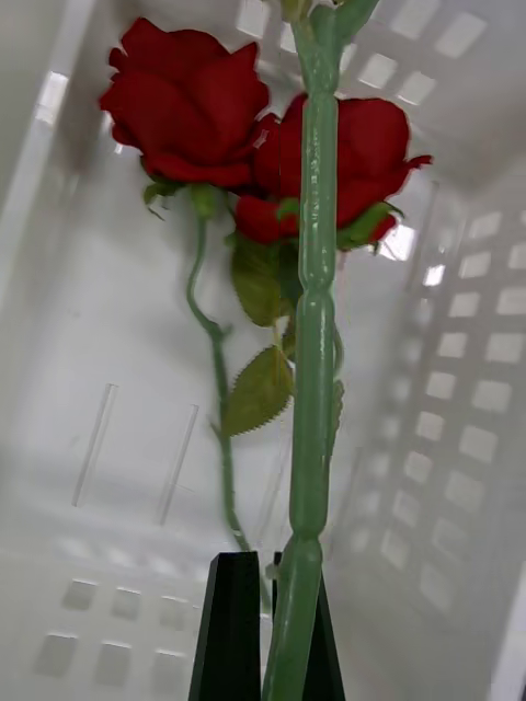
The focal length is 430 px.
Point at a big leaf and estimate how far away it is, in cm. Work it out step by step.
Position in the image: (267, 386)
Endpoints: (238, 378), (275, 415)
Apparent size = √((275 - 238)² + (415 - 378)²) = 52 px
Real size ≈ 2.8 cm
Depth = focal length · real size / apparent size = 430 · 2.8 / 52 = 23.2 cm
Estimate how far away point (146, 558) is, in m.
0.244
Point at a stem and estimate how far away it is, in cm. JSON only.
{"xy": [214, 332], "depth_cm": 24.9}
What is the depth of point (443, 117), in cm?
25.4
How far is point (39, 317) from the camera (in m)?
0.236
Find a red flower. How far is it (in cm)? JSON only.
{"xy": [180, 79], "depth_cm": 19.2}
